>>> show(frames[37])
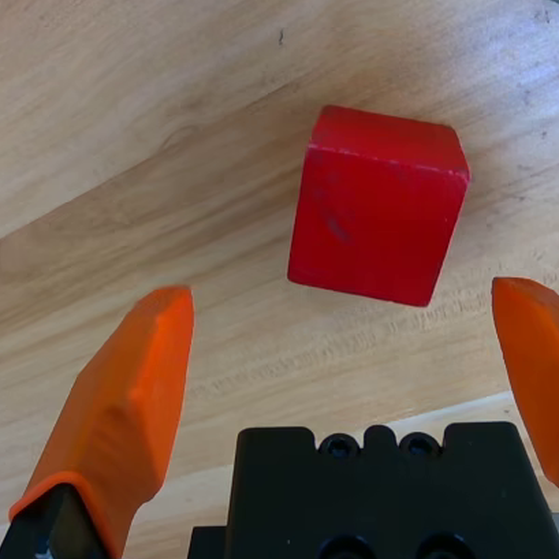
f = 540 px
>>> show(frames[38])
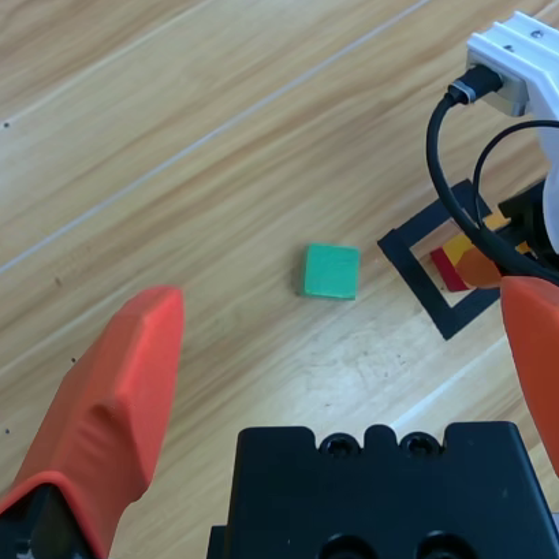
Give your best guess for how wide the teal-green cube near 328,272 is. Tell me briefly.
Looks like 1.6 in.

